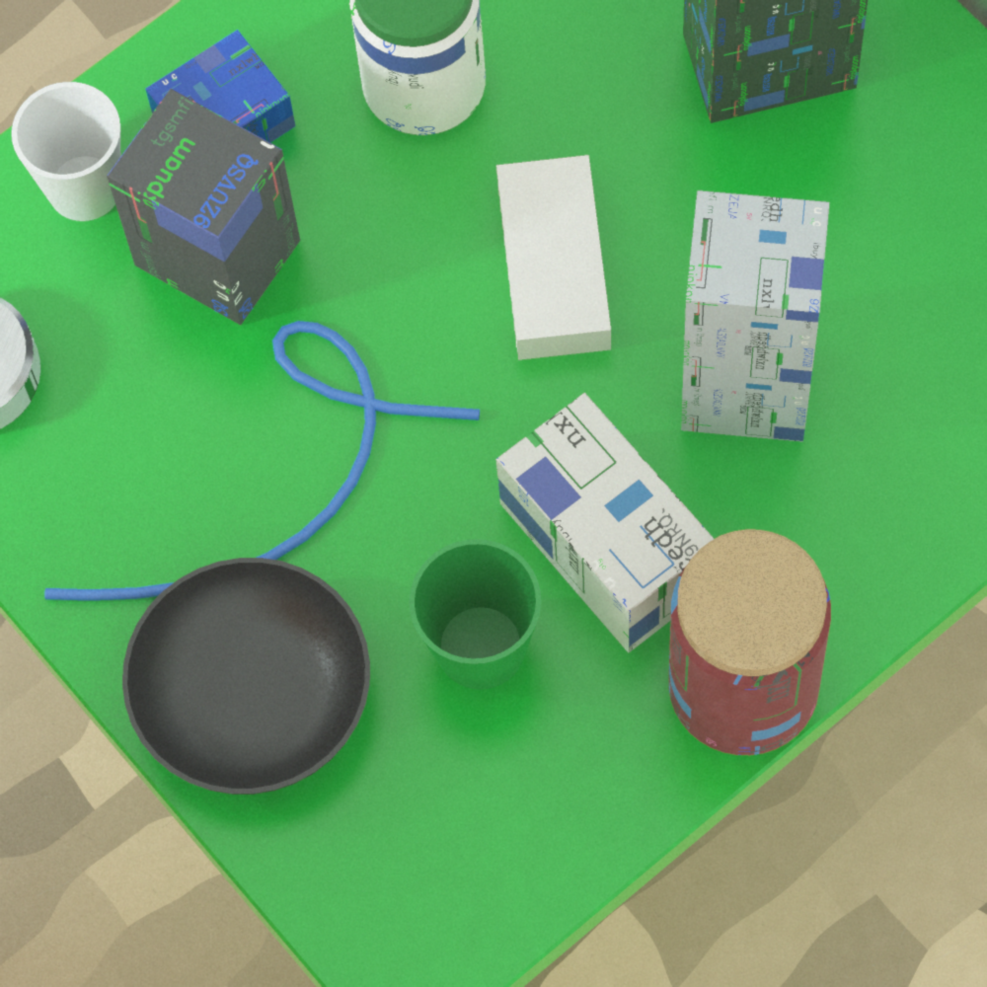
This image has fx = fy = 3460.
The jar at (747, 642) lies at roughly 185 cm from the camera.
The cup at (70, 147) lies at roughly 213 cm from the camera.
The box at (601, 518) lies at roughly 197 cm from the camera.
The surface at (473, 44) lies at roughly 207 cm from the camera.
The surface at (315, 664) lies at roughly 201 cm from the camera.
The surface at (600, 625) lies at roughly 202 cm from the camera.
